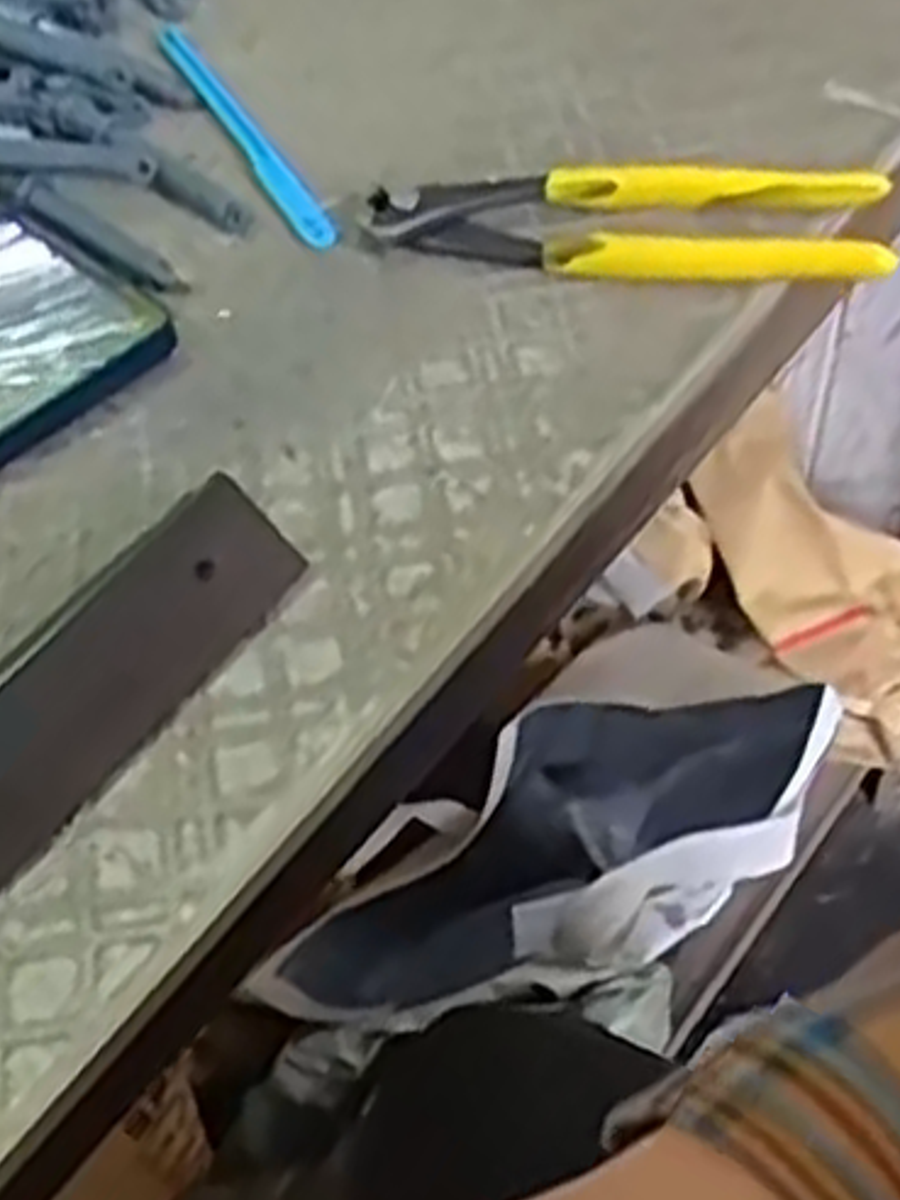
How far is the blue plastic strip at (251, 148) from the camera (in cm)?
55.0
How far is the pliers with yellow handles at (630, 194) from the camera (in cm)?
50.5
